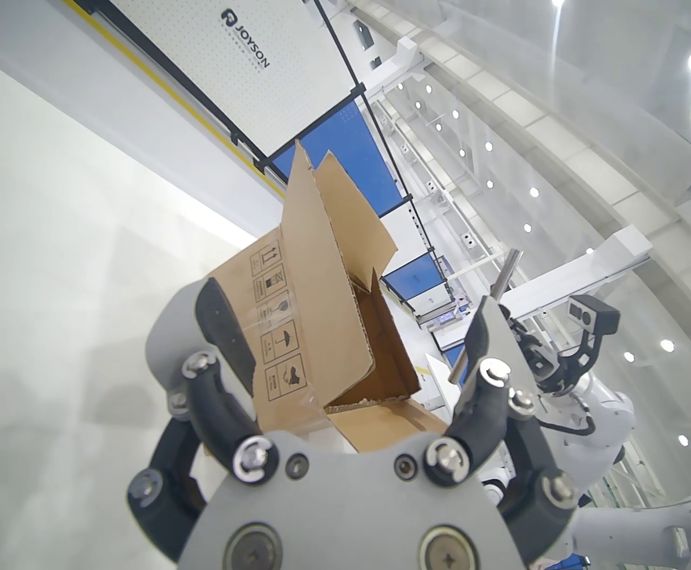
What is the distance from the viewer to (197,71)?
5.652 ft

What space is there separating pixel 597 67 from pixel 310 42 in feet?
14.80

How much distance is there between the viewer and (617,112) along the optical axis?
3454 millimetres

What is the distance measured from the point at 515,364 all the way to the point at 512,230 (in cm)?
736.8

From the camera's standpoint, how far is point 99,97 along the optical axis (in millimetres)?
1134

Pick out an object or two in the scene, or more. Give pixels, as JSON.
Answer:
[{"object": "rod", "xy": [506, 272]}]

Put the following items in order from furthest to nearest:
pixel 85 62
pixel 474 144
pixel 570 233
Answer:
pixel 474 144 > pixel 570 233 > pixel 85 62

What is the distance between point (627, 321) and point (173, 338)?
708.9 centimetres

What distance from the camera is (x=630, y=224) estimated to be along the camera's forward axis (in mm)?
3776

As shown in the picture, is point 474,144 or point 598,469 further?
point 474,144

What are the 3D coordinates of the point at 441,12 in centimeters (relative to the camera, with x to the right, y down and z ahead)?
(199.6, -615.6, 536.0)

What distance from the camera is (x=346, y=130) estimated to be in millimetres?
2376

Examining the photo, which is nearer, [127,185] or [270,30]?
[127,185]

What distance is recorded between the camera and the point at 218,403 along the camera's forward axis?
7.2cm

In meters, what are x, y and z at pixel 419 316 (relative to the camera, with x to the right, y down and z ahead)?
(1.588, 0.753, 6.154)

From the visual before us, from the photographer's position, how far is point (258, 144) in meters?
2.29

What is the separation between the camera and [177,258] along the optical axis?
368 mm

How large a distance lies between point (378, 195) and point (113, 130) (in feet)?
8.26
